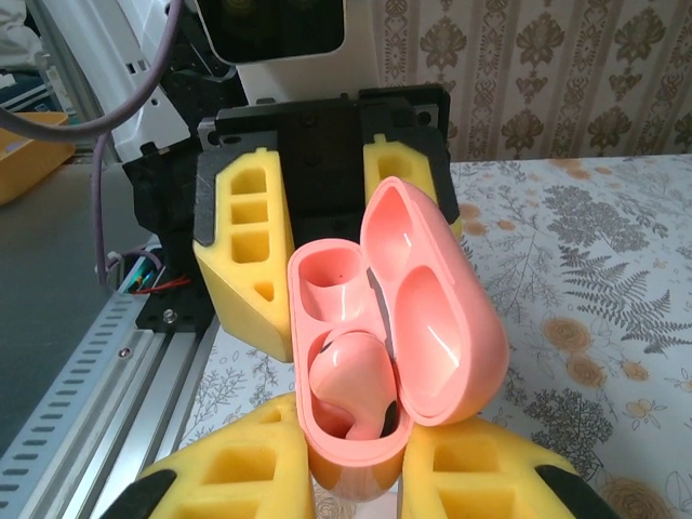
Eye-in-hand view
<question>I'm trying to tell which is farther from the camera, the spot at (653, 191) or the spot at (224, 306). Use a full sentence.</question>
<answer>Checking the spot at (653, 191) against the spot at (224, 306), the farther from the camera turns out to be the spot at (653, 191).</answer>
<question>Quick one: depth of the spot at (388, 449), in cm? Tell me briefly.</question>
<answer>The spot at (388, 449) is at a depth of 7.1 centimetres.</answer>
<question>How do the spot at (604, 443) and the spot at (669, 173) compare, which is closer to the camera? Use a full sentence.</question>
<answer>Of the spot at (604, 443) and the spot at (669, 173), the lower depth value goes to the spot at (604, 443).</answer>
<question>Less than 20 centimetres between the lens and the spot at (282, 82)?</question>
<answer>yep</answer>
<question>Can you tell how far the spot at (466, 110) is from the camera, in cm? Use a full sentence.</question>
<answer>From where the picture was taken, the spot at (466, 110) is about 68.1 centimetres away.</answer>
